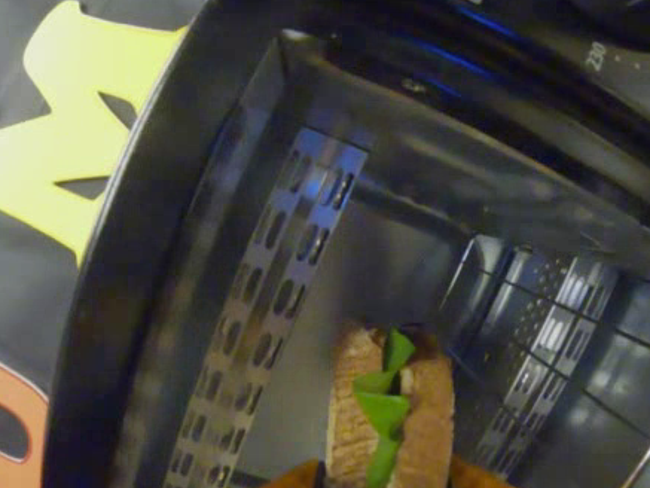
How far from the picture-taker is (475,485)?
0.105 m

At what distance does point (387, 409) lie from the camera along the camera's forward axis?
109mm

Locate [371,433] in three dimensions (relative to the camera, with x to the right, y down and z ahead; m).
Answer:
(0.011, 0.054, 0.110)

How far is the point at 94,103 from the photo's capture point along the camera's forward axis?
52.0cm

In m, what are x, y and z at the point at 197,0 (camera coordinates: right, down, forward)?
(-0.167, -0.347, 0.511)

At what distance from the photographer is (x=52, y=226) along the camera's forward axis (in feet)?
1.729

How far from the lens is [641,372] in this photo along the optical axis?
0.532 feet

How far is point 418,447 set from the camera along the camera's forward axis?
0.345ft

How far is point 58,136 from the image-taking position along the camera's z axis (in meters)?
0.523

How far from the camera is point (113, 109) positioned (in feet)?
1.707

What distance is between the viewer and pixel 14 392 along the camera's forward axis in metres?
0.526

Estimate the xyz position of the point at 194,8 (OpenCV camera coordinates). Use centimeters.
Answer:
(-16.9, -33.4, 51.2)
